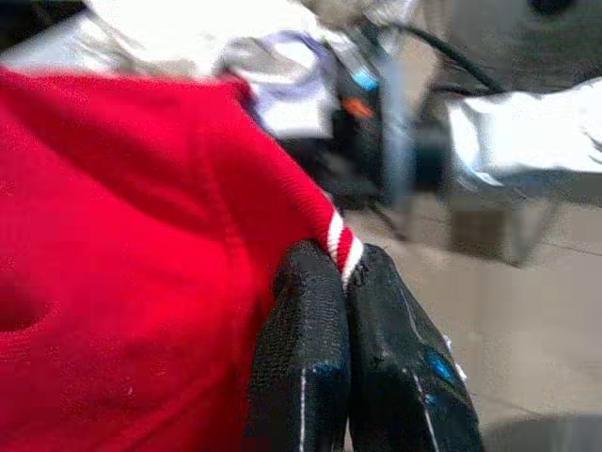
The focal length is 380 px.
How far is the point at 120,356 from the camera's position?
0.289 ft

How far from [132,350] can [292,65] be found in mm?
538

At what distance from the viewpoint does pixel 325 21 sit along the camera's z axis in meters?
0.655

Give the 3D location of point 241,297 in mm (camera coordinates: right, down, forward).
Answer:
(-16, 18, 98)

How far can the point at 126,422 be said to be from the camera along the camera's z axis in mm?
84

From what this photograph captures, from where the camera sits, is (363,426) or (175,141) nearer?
(363,426)

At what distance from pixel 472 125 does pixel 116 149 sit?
0.183 metres

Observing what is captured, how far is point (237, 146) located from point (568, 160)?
0.191 m

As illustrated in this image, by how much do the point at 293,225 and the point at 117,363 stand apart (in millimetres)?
51

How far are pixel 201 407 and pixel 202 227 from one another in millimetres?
49

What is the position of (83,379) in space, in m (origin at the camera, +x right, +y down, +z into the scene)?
(-0.049, 0.034, 0.084)

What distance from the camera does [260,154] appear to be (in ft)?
0.319

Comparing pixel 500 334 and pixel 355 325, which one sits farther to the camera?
pixel 500 334

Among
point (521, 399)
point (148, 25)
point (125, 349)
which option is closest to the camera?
point (125, 349)

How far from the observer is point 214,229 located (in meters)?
0.111

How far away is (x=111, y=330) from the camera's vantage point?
9.1cm

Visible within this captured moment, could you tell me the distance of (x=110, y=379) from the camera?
8.6 cm

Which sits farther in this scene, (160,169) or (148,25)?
(148,25)

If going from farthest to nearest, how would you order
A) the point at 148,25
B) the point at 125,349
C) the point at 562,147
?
the point at 148,25 > the point at 562,147 > the point at 125,349

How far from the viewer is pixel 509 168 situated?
0.681ft

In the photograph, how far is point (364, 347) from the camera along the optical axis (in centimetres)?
6.2

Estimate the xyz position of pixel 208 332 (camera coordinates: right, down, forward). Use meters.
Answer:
(-0.024, 0.027, 0.095)

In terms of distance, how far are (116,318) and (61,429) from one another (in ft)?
0.081
